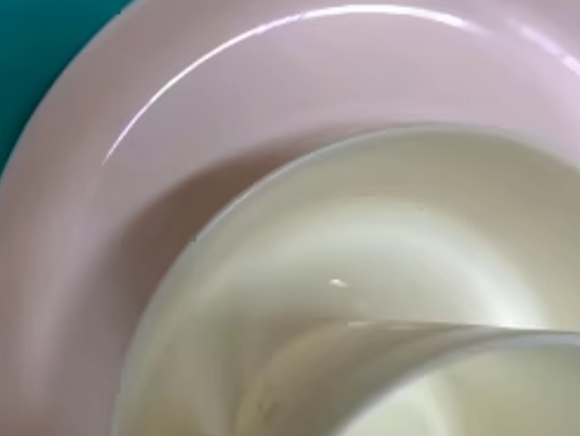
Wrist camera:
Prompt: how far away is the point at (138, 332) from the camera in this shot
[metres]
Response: Approximately 0.165 metres.

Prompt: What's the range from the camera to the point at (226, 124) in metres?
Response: 0.172 metres, roughly.

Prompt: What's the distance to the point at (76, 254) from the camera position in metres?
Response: About 0.163 metres from the camera.

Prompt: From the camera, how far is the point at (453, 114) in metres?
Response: I'd say 0.182 metres.

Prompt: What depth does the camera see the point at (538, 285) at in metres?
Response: Roughly 0.179 metres.

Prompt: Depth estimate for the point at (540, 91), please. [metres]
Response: 0.181 metres.

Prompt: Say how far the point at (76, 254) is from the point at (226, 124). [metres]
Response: It comes to 0.043 metres.

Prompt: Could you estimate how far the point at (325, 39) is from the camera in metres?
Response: That's 0.173 metres.

